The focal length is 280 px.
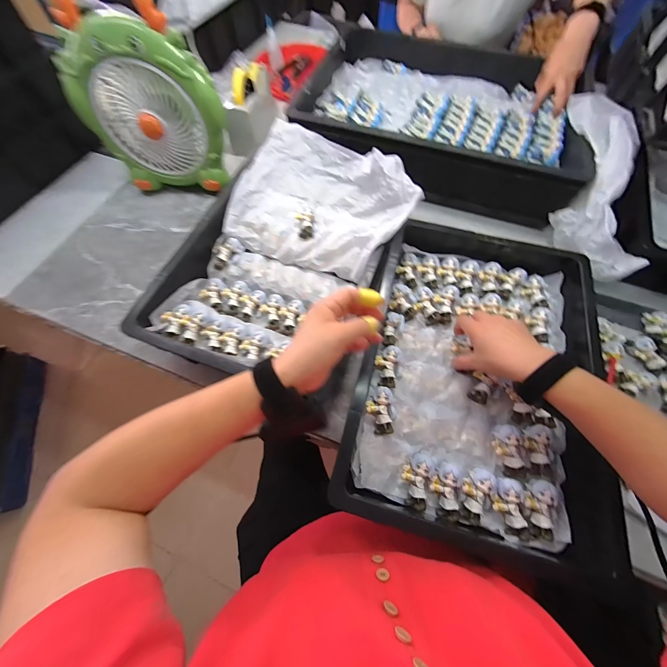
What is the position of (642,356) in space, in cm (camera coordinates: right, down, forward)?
(46.6, 3.4, 42.4)

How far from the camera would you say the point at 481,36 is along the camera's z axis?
82.2 cm

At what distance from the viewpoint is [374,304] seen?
0.305m

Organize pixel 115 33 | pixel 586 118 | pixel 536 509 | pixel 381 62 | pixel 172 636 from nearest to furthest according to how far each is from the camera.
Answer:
pixel 172 636 < pixel 536 509 < pixel 115 33 < pixel 586 118 < pixel 381 62

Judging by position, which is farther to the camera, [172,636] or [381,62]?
[381,62]

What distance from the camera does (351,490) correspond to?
1.190 ft

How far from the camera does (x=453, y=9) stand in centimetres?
81.7

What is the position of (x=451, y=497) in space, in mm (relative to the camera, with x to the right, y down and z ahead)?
(141, 197, 338)

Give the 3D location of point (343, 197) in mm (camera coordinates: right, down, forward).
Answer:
(18, -251, 520)

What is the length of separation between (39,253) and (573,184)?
3.352 feet

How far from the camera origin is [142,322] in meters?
0.408

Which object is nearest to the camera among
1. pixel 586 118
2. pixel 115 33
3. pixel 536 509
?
pixel 536 509

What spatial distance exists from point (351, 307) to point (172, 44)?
0.516 meters

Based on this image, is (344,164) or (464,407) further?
(344,164)

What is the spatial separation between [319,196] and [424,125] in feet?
0.980

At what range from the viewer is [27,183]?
615 millimetres

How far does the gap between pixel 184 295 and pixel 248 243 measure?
0.144 m

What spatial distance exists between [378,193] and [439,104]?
342 mm

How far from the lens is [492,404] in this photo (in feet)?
1.319

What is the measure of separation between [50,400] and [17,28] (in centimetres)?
157.6

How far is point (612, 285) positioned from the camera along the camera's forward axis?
48.9cm

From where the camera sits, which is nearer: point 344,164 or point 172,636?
point 172,636

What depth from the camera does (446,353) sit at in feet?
1.462
